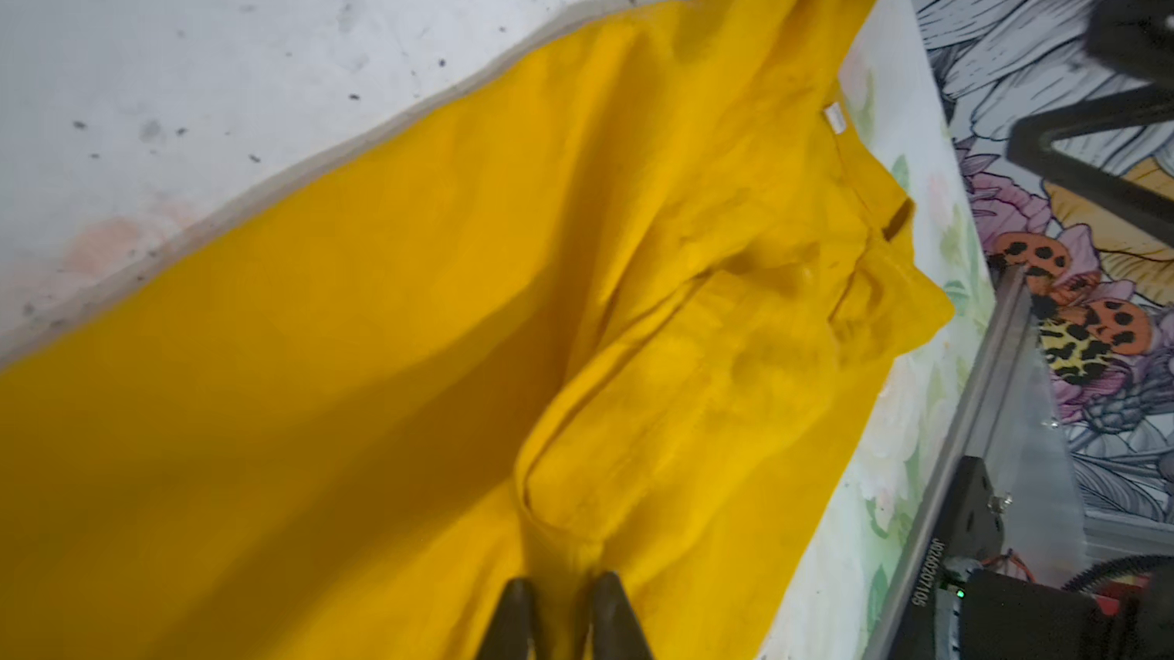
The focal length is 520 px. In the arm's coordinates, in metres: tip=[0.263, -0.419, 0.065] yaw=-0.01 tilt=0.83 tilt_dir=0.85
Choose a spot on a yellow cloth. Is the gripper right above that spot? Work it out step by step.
Yellow cloth: pixel (538, 353)
Where the gripper would land: (559, 613)
Offset right in the image ~ 0.020 m (as if seen from straight overhead; perspective puts the point's pixel left of the landing spot)
Offset up in the image ~ 0.046 m
Image right, in the arm's axes = (cos(yaw), sin(yaw)) = (cos(-0.01), sin(-0.01)) = (1.000, -0.010)
Image up, in the arm's axes = (-sin(yaw), cos(yaw)) = (0.010, 1.000)
Move = offset right * image right + offset up * image up = 0.020 * (1.000, -0.010) + 0.046 * (0.010, 1.000) = (0.020, 0.046) m
Target = tip + move = (0.263, -0.419) + (0.020, 0.046) = (0.283, -0.373) m
Distance to move = sqrt(0.020**2 + 0.046**2) = 0.050 m
Lined up (within 0.02 m)? 0.050 >= 0.02, so no
